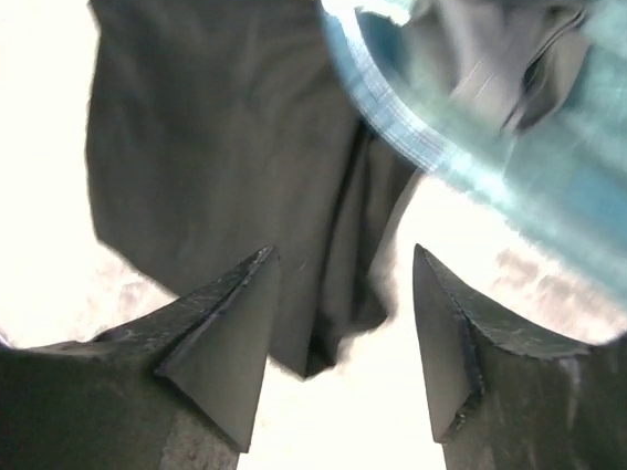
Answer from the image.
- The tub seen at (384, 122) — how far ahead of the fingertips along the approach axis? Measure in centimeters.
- About 3.6 centimeters
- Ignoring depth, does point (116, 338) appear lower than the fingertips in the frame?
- Yes
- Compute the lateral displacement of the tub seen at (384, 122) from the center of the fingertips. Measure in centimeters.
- 1.4 centimeters right
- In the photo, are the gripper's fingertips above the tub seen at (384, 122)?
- No
